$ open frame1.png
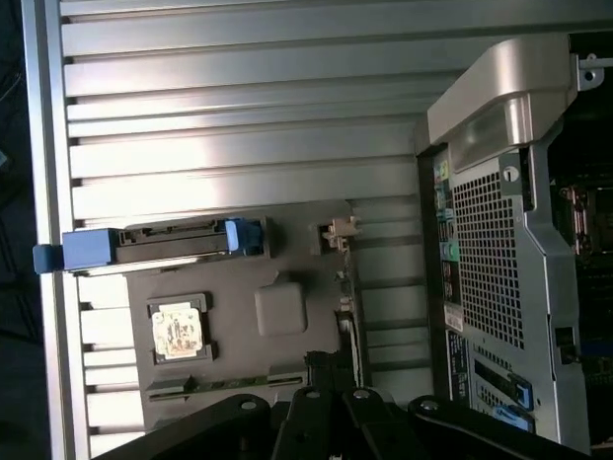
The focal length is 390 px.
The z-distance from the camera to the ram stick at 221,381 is 35.8 cm.
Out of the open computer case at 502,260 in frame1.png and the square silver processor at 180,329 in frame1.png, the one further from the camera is the square silver processor.
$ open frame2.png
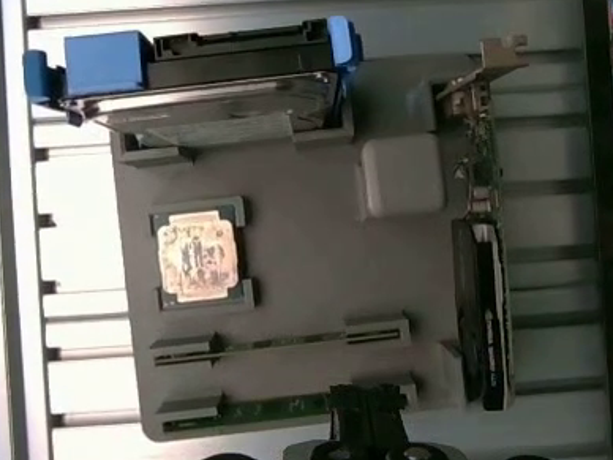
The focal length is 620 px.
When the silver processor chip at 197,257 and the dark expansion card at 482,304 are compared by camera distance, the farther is the silver processor chip.
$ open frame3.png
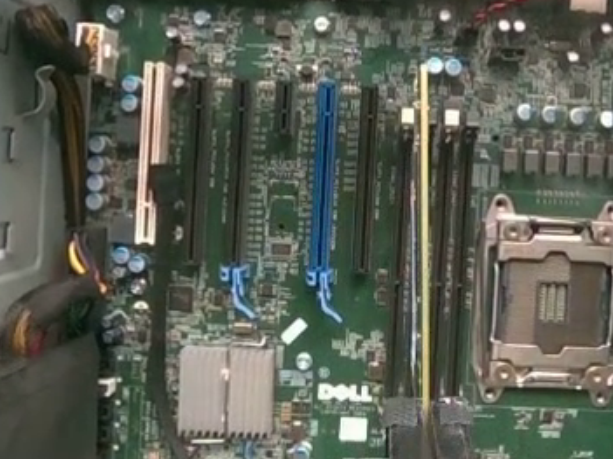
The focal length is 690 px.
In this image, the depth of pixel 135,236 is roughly 33.2 cm.
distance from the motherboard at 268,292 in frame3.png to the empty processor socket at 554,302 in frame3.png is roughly 14.1 cm
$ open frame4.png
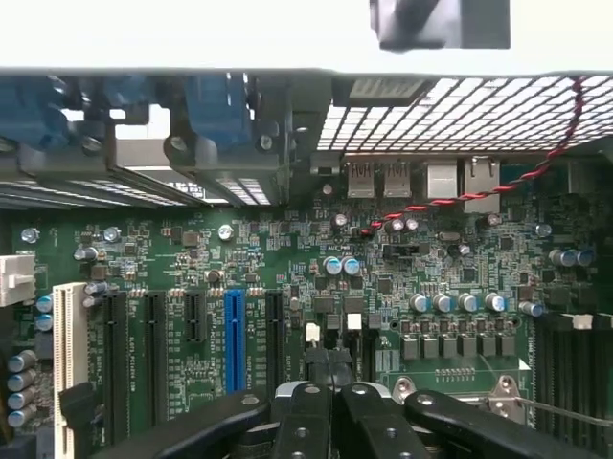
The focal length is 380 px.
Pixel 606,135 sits 14.3 cm from the camera.
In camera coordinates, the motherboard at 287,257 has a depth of 19.8 cm.
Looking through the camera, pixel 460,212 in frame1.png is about 31.0 cm away.
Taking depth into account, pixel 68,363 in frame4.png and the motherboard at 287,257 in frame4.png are 11.8 cm apart.
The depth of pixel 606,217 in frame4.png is 20.6 cm.
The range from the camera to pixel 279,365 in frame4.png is 19.3 cm.
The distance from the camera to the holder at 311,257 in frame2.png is 36.3 cm.
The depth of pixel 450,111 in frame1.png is 27.8 cm.
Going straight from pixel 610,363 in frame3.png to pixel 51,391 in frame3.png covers 25.3 cm.
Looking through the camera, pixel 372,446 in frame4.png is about 7.3 cm away.
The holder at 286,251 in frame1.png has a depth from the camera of 36.3 cm.
